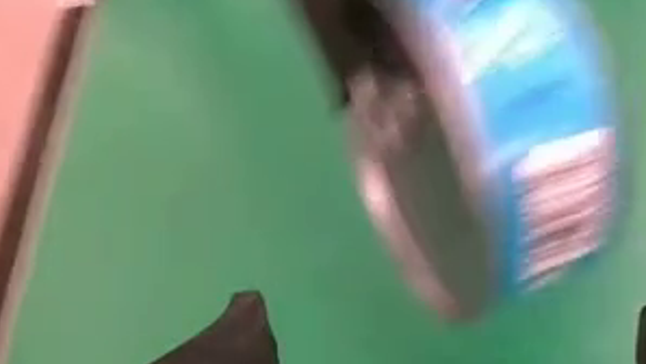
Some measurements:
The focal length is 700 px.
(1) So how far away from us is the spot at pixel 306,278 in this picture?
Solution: 0.345 m.
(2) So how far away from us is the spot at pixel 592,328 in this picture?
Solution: 0.288 m.
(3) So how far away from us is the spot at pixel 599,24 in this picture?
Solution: 0.359 m.
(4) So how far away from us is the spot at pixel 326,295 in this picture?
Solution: 0.337 m.
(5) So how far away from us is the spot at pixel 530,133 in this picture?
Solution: 0.130 m.
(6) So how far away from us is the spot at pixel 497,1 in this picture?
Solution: 0.143 m.
